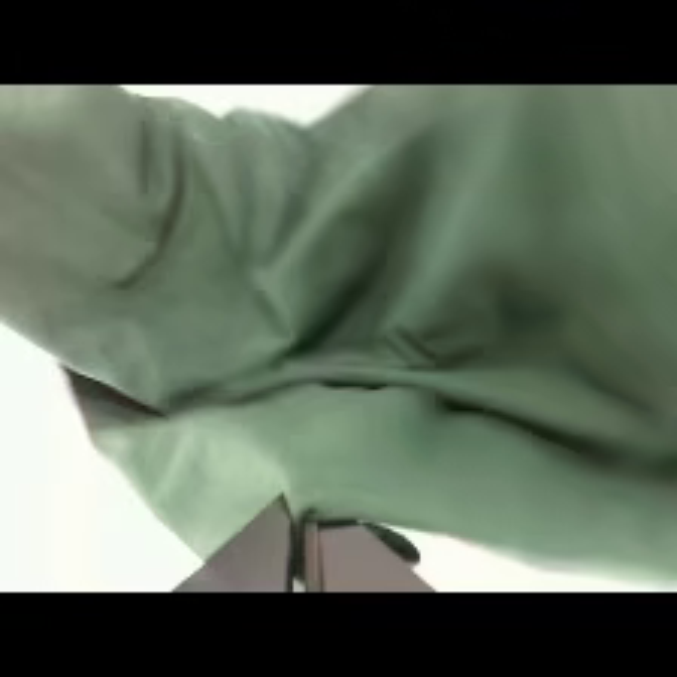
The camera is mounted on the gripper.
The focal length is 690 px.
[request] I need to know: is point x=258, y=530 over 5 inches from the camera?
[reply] yes
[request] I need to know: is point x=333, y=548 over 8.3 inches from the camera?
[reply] no
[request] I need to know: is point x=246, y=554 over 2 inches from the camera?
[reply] yes
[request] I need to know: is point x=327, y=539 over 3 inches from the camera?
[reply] yes
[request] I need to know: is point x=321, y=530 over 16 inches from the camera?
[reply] no
